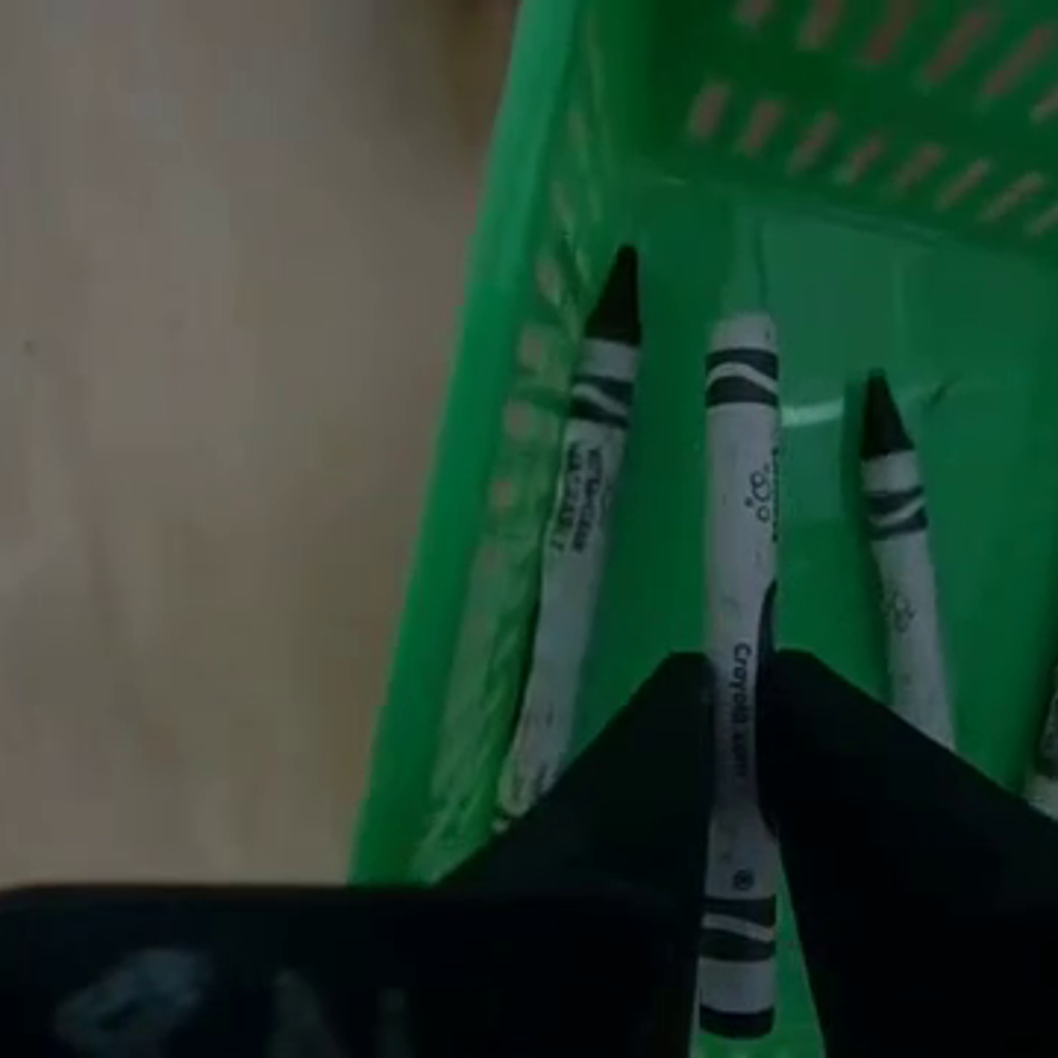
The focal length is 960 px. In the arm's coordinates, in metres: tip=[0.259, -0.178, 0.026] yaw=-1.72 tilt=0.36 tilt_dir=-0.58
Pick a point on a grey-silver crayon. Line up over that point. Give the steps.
Grey-silver crayon: at (739, 530)
Where the gripper would land: (700, 665)
Gap right in the picture ≈ -0.002 m
Gap up in the picture ≈ 0.020 m
Picture right, in the arm's axes = (cos(yaw), sin(yaw)) = (cos(-1.72), sin(-1.72)) = (-0.149, -0.989)
Picture up, in the arm's axes = (-sin(yaw), cos(yaw)) = (0.989, -0.149)
Move = gap right × picture right + gap up × picture up = -0.002 × (-0.149, -0.989) + 0.020 × (0.989, -0.149) = (0.020, -0.001) m
New position = tip + move = (0.259, -0.178) + (0.020, -0.001) = (0.279, -0.179) m
Distance to move = √(0.020² + (-0.001)²) = 0.02002 m
Lined up before moving (within 0.02 m)? 0.02002 ≥ 0.02, so no
